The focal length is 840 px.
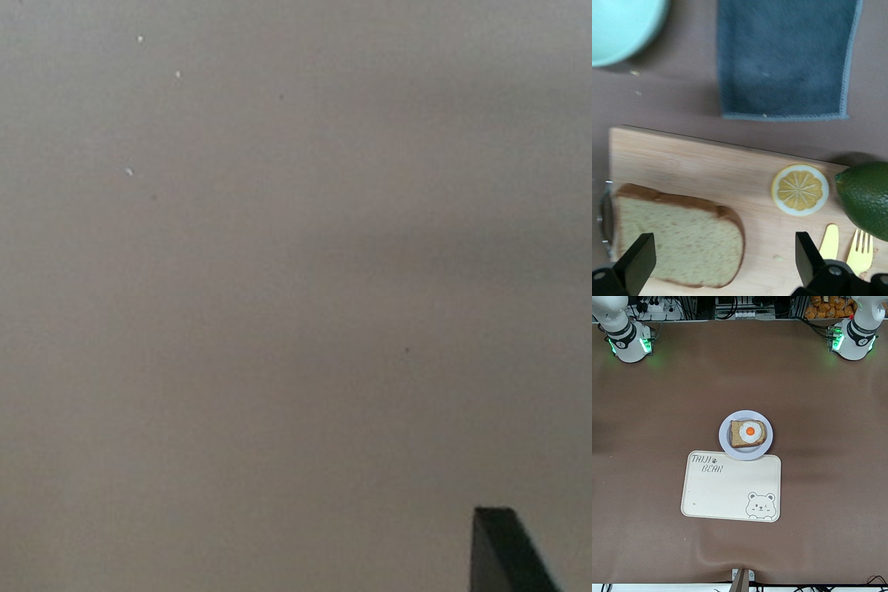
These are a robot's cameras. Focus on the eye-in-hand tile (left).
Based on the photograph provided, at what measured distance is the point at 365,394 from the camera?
60.4 cm

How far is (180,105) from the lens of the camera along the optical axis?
1.743 ft

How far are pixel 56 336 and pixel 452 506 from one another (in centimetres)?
31.4

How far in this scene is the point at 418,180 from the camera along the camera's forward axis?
557 mm

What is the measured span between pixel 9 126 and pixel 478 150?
307 millimetres

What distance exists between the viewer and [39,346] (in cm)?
57.8

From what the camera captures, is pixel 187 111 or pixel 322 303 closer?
pixel 187 111

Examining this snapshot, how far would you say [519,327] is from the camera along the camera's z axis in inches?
23.44

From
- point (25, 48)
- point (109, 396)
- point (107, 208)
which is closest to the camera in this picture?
point (25, 48)

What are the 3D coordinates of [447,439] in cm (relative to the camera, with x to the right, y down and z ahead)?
(11.0, 10.3, 62.0)

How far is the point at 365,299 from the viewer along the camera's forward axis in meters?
0.581

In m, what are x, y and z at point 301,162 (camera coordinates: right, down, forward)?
(0.003, -0.088, 0.548)

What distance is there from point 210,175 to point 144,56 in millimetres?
87

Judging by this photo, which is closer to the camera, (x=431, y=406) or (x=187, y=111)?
(x=187, y=111)

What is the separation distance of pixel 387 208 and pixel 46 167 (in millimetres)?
227

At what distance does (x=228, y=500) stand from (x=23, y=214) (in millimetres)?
253

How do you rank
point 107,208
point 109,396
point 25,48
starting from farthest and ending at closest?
point 109,396 > point 107,208 > point 25,48

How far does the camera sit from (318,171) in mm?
551

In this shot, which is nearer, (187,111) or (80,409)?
(187,111)

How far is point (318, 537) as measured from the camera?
0.638 meters

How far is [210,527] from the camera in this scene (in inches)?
24.81

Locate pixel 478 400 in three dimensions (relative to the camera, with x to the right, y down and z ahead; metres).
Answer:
(0.131, 0.074, 0.611)

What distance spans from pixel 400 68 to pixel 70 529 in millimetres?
405
